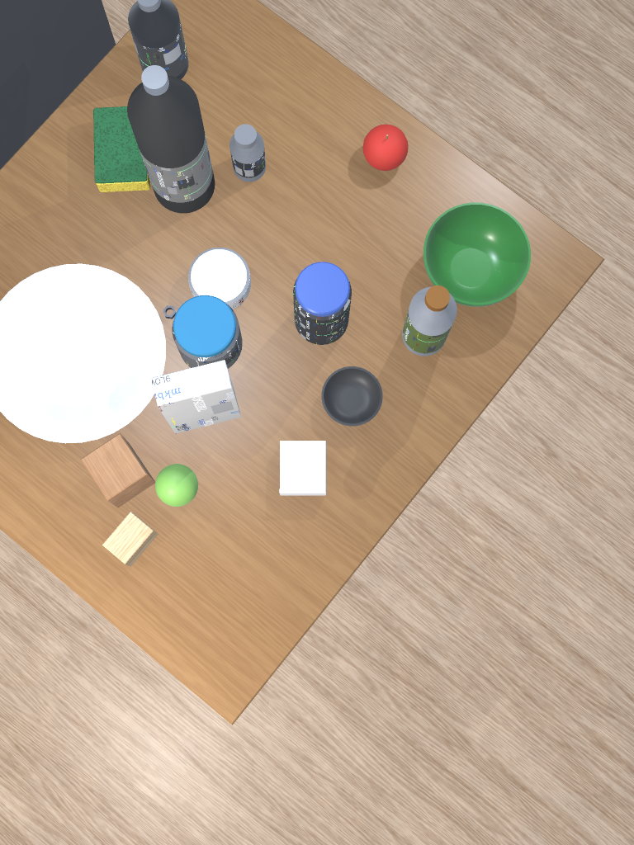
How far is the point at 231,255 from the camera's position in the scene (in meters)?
1.56

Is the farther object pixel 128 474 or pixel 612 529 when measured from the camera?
pixel 612 529

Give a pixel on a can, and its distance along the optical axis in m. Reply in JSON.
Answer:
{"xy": [220, 276], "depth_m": 1.552}

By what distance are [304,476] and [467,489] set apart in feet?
3.07

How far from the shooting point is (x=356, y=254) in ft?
5.24

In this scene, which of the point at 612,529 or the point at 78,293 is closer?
the point at 78,293

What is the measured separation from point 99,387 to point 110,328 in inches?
3.30

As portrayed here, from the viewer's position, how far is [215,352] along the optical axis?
1468 mm

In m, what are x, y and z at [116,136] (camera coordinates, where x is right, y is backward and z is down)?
(-0.280, -1.588, -0.400)

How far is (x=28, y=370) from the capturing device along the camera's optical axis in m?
1.56

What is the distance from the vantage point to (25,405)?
5.052ft

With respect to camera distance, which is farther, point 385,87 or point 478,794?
point 385,87

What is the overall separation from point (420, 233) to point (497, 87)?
3.609ft

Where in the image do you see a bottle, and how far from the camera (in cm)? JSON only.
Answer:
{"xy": [248, 153], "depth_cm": 153.6}

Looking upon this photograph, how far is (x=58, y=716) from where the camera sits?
228.7cm

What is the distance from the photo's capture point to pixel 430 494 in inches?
93.58

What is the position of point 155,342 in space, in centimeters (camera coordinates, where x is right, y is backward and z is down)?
(-22.1, -155.2, -11.0)

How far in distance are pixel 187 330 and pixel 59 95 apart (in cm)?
102.2

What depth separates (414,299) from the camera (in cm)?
144.9
